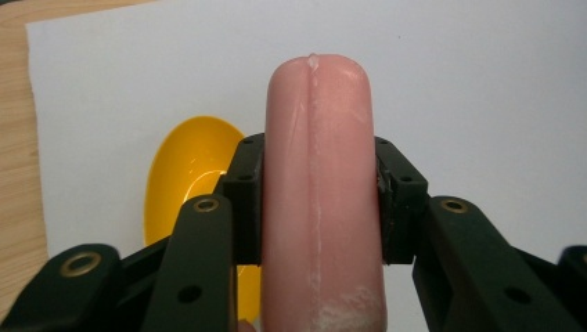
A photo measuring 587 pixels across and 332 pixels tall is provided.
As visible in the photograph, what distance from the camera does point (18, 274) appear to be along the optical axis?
210 millimetres

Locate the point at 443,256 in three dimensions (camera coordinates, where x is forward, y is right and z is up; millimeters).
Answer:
(65, 33, -20)

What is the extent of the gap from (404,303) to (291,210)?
0.570 feet

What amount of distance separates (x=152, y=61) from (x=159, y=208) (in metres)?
0.17

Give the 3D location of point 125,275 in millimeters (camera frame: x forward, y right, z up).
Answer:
(64, -36, -24)

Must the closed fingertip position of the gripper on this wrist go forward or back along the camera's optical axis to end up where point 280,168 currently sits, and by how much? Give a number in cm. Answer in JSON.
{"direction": "back", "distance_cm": 2.4}

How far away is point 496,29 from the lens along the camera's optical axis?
355mm

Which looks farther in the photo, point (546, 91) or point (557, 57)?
point (557, 57)

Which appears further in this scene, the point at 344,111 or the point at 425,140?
the point at 425,140

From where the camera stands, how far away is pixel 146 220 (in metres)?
0.16

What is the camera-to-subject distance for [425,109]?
0.29 m

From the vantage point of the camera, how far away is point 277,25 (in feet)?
1.05

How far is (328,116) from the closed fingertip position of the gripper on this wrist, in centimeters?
2.5

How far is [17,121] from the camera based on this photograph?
25.8 cm

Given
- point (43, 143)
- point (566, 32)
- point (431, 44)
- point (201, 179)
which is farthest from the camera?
point (566, 32)

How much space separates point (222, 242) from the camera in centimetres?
6.4

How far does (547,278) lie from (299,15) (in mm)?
330

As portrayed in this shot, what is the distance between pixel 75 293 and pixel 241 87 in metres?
0.25

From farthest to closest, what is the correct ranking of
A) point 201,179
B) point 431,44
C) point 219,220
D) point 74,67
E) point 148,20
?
point 431,44, point 148,20, point 74,67, point 201,179, point 219,220

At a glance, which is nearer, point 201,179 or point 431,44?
point 201,179

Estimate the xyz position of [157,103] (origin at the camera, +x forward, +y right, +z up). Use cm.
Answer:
(26.2, -12.0, 5.5)

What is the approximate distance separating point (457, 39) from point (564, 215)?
0.689 feet

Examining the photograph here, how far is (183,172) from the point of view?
0.643ft

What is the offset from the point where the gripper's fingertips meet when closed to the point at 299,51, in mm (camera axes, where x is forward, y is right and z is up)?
(198, 1, 112)

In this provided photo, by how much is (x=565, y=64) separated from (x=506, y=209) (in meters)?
0.22

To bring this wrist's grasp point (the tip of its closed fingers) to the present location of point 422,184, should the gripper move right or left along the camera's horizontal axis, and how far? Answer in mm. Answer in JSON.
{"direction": "right", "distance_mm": 29}

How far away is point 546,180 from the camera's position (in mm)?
267
